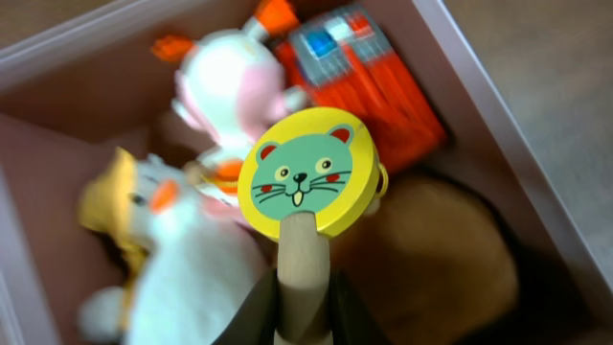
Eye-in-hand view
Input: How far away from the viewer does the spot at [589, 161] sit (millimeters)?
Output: 205 millimeters.
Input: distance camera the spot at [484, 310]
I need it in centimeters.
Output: 11.5 centimeters.
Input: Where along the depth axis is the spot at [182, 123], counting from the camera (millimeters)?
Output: 207 millimeters.
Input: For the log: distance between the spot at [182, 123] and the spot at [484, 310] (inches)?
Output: 7.7 inches.
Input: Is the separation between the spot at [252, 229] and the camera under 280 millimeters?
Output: Yes.
